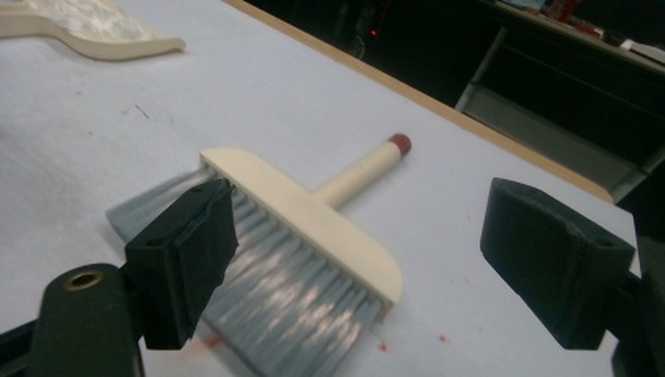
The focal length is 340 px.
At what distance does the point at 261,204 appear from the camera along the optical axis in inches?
8.49

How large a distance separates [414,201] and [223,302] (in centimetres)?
18.0

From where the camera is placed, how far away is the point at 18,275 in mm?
163

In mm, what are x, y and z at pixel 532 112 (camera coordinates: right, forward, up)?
(893, 1508, 338)

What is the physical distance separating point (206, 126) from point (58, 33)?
186 mm

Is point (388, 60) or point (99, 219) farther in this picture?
point (388, 60)

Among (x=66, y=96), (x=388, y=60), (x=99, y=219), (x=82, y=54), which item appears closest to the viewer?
(x=99, y=219)

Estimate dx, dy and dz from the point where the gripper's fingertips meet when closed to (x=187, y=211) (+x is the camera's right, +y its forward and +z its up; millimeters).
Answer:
(-42, -34, 1)

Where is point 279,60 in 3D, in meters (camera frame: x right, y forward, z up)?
(-0.067, 0.441, 0.165)

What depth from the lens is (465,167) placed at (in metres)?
0.359

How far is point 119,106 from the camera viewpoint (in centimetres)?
28.2

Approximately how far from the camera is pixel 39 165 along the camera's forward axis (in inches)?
8.45

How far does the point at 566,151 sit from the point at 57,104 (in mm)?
1756

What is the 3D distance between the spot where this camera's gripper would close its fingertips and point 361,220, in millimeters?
145

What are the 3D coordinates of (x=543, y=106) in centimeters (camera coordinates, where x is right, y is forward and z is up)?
(92.1, 147.5, 35.8)

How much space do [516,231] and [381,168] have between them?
203 millimetres

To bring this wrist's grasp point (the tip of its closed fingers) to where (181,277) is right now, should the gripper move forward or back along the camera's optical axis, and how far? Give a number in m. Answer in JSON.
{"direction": "back", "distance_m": 0.044}

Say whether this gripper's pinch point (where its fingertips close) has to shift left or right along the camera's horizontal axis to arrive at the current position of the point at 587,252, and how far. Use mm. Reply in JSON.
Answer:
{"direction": "right", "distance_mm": 41}

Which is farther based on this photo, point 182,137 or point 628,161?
point 628,161

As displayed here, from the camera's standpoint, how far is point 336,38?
1822 millimetres

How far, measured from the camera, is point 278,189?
0.738ft

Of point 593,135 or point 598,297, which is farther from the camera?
point 593,135

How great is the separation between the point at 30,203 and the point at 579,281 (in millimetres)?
255

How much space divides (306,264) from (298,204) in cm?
4.1

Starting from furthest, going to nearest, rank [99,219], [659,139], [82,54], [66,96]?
[659,139], [82,54], [66,96], [99,219]

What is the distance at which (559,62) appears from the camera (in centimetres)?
137.3

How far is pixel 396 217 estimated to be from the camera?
26.9 centimetres
